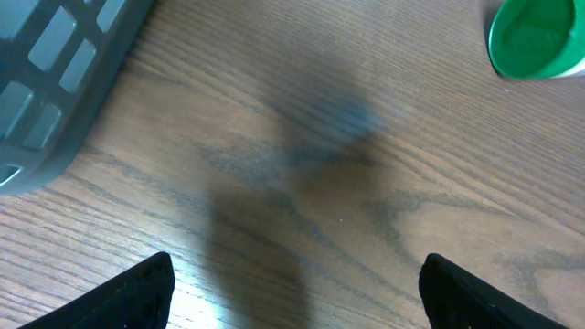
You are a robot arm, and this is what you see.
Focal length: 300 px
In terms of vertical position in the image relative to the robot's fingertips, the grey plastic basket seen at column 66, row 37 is further up.
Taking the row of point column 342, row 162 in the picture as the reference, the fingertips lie below it.
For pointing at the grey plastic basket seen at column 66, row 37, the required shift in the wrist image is up.
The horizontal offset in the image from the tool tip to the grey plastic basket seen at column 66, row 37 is 10.1 centimetres left.
